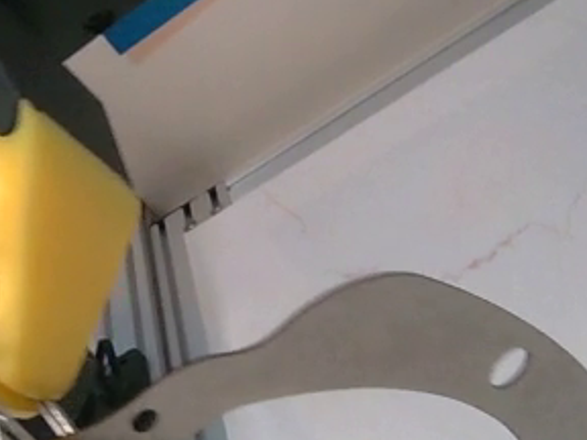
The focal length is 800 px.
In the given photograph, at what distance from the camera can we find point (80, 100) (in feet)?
0.425

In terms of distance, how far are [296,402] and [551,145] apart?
238 mm

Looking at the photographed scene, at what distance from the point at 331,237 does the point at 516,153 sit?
139 millimetres

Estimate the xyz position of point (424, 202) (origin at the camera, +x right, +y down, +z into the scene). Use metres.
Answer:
(0.090, -0.012, 0.582)

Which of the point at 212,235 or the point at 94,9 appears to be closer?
the point at 94,9

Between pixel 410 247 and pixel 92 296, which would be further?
pixel 410 247

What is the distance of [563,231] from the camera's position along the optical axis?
505 mm

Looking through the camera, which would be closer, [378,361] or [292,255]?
[378,361]

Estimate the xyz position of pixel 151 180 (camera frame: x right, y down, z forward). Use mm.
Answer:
(-140, -39, 782)

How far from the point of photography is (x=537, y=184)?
1.775 feet

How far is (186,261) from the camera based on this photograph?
675mm

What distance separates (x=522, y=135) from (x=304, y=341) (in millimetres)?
490

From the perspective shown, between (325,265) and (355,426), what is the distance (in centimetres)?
13.9

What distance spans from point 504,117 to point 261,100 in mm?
247

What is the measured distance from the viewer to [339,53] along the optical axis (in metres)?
0.758

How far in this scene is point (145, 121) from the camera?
2.435 feet

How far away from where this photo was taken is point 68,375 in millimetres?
111

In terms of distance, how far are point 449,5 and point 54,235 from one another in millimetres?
703

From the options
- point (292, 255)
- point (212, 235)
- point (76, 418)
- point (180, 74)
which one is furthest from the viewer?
point (180, 74)

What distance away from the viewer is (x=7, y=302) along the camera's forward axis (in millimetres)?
101

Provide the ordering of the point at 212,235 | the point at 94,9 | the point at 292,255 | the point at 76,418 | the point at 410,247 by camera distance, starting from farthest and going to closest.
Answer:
the point at 212,235
the point at 292,255
the point at 410,247
the point at 94,9
the point at 76,418

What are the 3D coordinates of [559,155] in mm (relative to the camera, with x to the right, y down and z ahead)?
(170, -41, 549)

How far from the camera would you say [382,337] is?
0.123 m
